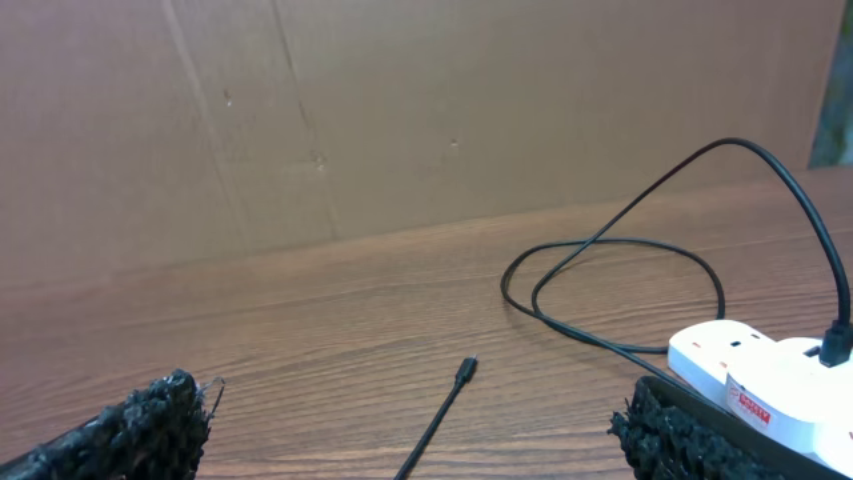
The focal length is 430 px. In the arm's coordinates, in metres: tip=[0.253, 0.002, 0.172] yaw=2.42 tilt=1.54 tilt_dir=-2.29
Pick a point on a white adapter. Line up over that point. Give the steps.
White adapter: at (760, 375)
Going straight down, the gripper lands: below the picture
Gap right in the picture ≈ 0.171 m
Gap up in the picture ≈ 0.116 m
Picture right, in the arm's axes = (cos(yaw), sin(yaw)) = (cos(2.42), sin(2.42)) = (-0.751, 0.661)
Picture up, in the arm's axes = (-sin(yaw), cos(yaw)) = (-0.661, -0.751)
Move = gap right × picture right + gap up × picture up = 0.171 × (-0.751, 0.661) + 0.116 × (-0.661, -0.751) = (-0.205, 0.026) m
Target = tip + move = (0.253, 0.002) + (-0.205, 0.026) = (0.048, 0.028) m
Length of the move = √((-0.205)² + 0.026²) = 0.207 m
Already lined up (within 0.02 m)? 0.207 ≥ 0.02, so no
